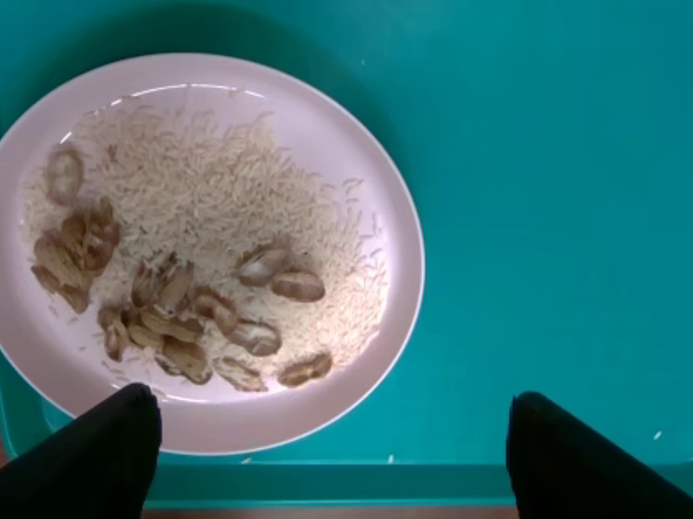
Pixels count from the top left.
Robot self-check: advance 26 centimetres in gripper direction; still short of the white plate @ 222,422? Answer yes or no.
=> no
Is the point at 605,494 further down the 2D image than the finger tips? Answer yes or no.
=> yes
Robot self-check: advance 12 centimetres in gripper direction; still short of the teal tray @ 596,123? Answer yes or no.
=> yes
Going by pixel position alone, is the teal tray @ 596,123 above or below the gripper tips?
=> above
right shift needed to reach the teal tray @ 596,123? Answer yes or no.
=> yes
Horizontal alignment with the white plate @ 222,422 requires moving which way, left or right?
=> left
